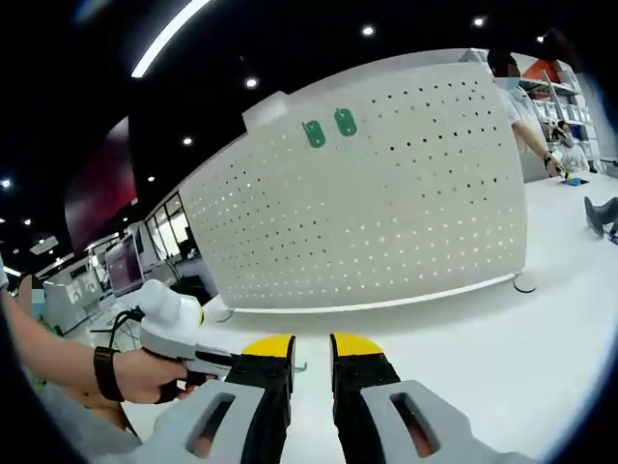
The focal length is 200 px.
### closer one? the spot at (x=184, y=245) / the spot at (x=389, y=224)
spot at (x=389, y=224)

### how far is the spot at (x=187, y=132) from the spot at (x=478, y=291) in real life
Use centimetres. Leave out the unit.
420.9

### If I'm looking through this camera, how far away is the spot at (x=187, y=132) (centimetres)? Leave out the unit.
288.4

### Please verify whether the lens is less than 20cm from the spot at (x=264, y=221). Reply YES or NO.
NO

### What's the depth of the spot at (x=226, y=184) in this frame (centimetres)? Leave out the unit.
38.6

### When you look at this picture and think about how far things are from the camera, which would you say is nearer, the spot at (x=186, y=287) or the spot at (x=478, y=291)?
spot at (x=478, y=291)

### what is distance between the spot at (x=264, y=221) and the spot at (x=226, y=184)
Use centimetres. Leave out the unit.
11.8

